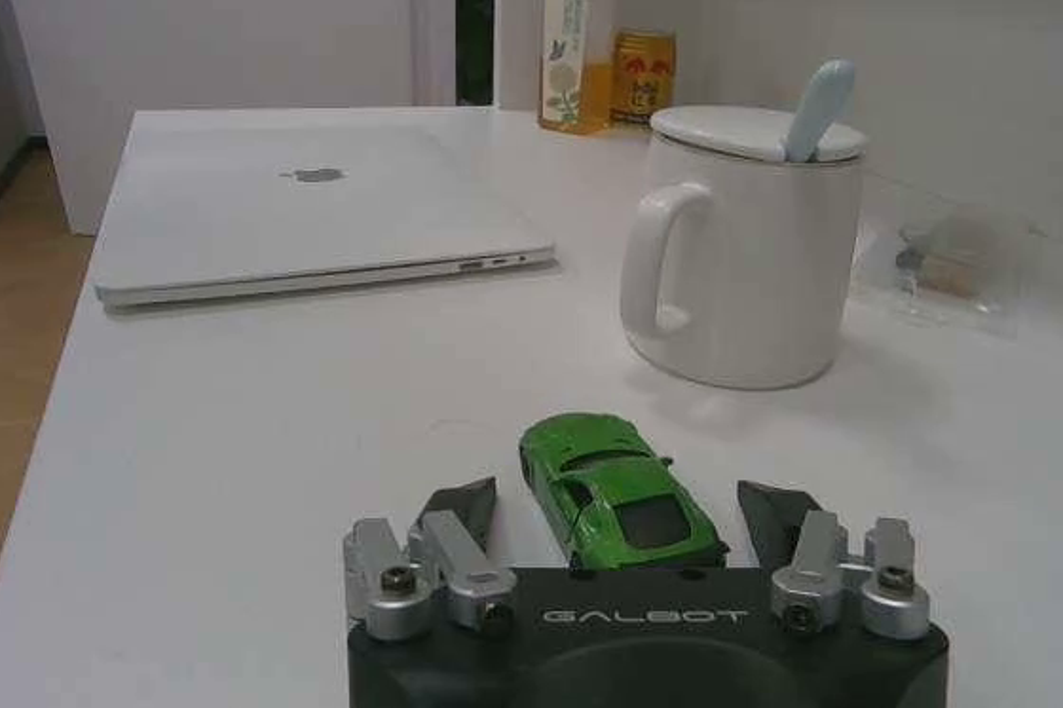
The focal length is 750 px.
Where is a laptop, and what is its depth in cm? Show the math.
Position in the image: (310, 217)
Opposite edges: (107, 223), (489, 188)
Size in the image = sqrt((489 - 107)**2 + (223 - 188)**2) = 384 px
Physical size ~ 21.1 cm
Depth = focal length * physical size / size in the image = 750 * 21.1 / 384 = 41.2 cm
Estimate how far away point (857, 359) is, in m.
0.323
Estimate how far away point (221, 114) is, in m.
0.673
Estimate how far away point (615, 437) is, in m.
0.224
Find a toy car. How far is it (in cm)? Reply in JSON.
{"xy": [617, 488], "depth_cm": 19.6}
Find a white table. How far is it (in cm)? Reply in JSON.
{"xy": [211, 445], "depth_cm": 23.8}
